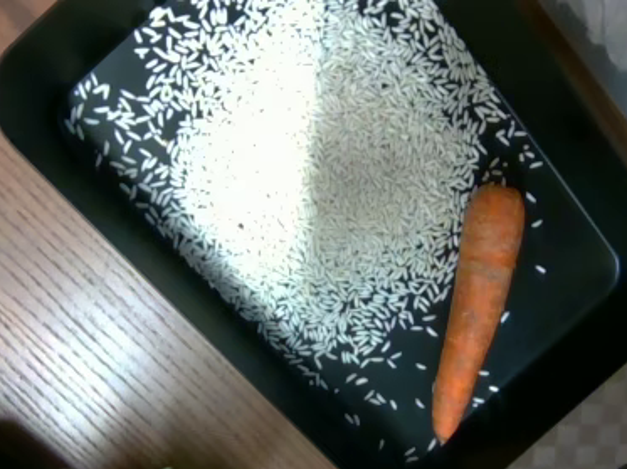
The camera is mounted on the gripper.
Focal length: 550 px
Does a rightward nudge carry the carrot at <495, 221> away from the centre or toward the centre of the image?
=> Away from the centre.
In photo terms, if a rope tied to the carrot at <495, 221> is pulled leftwards, does the carrot at <495, 221> move away from the centre or toward the centre?
=> Toward the centre.
